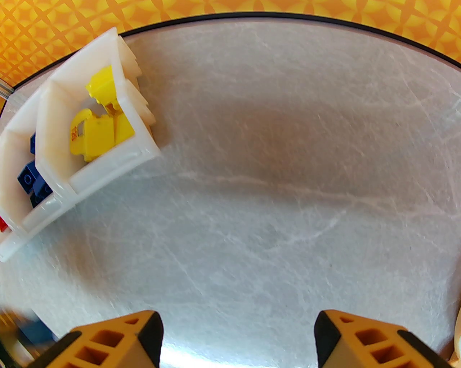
* **wrist cam up-down from the gripper axis to the yellow lego @ (x=101, y=86):** Up 9.5 cm
* **the yellow lego @ (x=101, y=86) left-right offset relative to the gripper:** Left 14.9 cm
* **fingertip approach offset of the yellow lego @ (x=101, y=86):** 19.3 cm
